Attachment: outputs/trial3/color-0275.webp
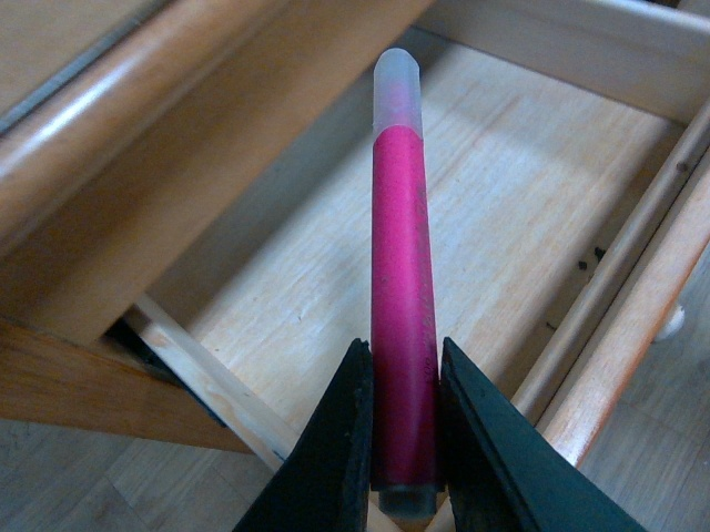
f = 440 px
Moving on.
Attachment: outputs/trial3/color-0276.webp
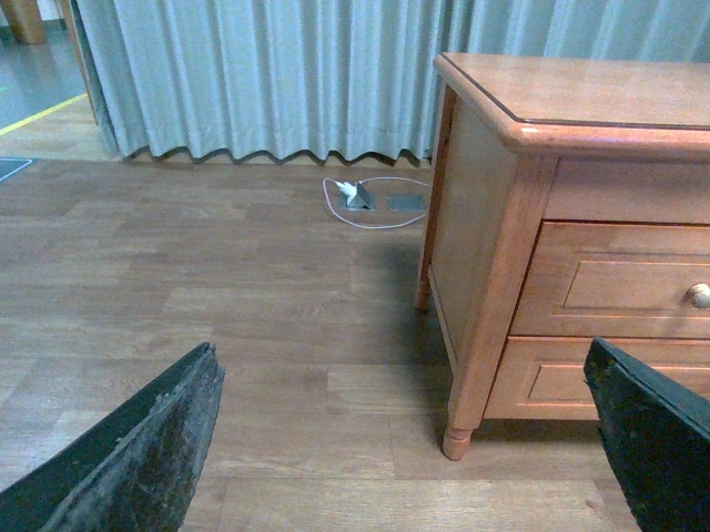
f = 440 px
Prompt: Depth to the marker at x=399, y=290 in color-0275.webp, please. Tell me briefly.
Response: 0.104 m from the camera.

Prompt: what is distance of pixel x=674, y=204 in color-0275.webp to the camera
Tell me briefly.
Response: About 0.200 m.

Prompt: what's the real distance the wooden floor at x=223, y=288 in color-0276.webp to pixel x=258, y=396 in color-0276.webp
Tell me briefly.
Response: Estimated: 0.343 m.

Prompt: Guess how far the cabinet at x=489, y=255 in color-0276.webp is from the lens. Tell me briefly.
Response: Around 0.469 m.

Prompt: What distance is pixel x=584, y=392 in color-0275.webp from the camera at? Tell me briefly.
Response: Its depth is about 0.150 m.

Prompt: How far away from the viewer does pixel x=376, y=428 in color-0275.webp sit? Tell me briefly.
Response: Close to 0.087 m.

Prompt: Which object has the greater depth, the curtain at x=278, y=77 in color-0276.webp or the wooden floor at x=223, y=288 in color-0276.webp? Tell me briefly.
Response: The curtain is the more distant one.

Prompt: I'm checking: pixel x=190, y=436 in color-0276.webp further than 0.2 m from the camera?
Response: No

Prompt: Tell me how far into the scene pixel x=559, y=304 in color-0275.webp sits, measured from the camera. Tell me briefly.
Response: 0.271 m.

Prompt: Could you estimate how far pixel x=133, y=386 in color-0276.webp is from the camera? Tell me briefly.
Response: Looks like 0.793 m.

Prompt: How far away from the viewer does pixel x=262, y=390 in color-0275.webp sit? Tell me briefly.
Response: Its depth is about 0.281 m.

